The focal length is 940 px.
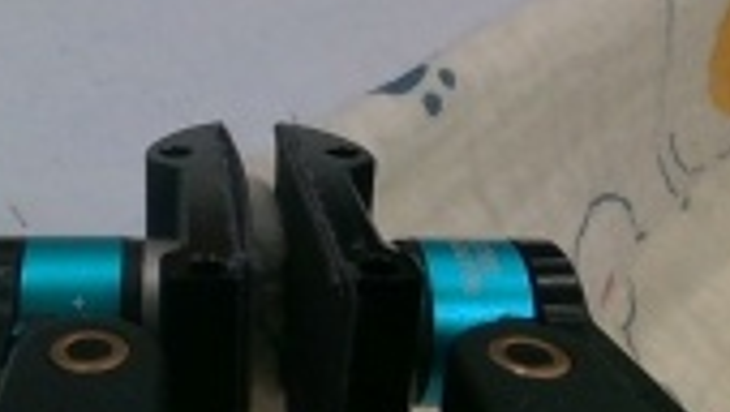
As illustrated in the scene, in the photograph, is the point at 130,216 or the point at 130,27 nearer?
the point at 130,216

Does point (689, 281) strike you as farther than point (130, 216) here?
Yes

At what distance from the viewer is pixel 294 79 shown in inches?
8.20

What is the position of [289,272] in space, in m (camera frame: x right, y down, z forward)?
(-0.008, 0.007, 0.096)

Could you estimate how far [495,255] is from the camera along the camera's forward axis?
0.089m

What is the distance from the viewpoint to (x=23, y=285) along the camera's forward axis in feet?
0.263

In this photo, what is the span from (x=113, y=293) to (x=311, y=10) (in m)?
0.153

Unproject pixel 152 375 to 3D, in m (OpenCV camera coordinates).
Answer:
(-0.016, 0.012, 0.067)

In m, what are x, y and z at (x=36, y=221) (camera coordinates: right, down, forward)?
(-0.059, 0.003, 0.161)

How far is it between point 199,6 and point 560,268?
0.143m

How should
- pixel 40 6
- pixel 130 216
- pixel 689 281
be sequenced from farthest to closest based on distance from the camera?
pixel 689 281
pixel 40 6
pixel 130 216

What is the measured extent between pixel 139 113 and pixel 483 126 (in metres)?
0.070

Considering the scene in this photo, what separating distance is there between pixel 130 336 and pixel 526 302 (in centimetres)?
3.5

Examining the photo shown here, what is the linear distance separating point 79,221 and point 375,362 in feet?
0.323

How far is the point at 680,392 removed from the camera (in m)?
0.198

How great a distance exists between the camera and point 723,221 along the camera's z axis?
23.0 centimetres

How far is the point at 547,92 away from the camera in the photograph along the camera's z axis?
0.560ft

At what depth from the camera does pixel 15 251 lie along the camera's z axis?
8.3 cm

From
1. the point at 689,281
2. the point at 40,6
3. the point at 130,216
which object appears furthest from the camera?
the point at 689,281

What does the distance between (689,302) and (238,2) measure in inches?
4.60

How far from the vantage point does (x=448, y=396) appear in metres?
0.077

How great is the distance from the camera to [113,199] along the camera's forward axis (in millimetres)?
170

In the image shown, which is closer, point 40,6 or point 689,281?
point 40,6
